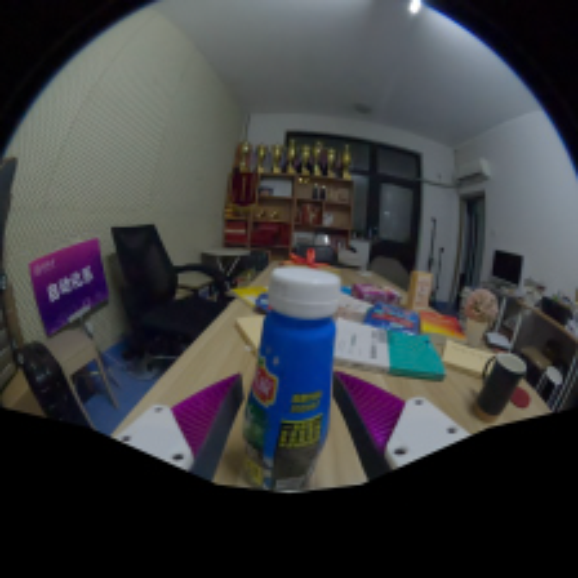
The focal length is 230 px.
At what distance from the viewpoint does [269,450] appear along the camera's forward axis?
0.12 metres

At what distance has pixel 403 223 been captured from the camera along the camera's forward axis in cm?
329.0

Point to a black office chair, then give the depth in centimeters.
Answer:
(156, 269), 129.9 centimeters

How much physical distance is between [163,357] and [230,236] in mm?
2288

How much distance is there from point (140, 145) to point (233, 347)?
171.4cm

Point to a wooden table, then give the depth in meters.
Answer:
(207,331), 0.511 meters

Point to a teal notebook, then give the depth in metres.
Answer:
(414, 354), 0.426 metres

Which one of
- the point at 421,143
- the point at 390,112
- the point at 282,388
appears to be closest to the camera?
the point at 282,388

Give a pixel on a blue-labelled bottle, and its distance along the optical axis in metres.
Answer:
[290, 383], 0.115 metres

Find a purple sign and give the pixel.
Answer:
[68, 279]

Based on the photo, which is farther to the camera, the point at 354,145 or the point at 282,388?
the point at 354,145

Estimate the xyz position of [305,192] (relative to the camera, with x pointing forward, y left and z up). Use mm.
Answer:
(3112, -225, 1405)

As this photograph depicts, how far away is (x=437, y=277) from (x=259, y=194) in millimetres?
3278

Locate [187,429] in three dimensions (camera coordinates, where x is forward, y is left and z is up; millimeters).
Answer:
(77, 46, -62)

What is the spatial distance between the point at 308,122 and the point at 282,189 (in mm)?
1298

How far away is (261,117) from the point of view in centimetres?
292.7

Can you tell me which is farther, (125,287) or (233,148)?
(233,148)

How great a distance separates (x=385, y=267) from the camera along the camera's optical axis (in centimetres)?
289.1

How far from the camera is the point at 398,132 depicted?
2826mm

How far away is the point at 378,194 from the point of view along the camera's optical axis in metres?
3.22

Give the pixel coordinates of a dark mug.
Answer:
(501, 385)

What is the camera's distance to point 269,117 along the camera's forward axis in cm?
292.3

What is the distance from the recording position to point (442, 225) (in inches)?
124.99
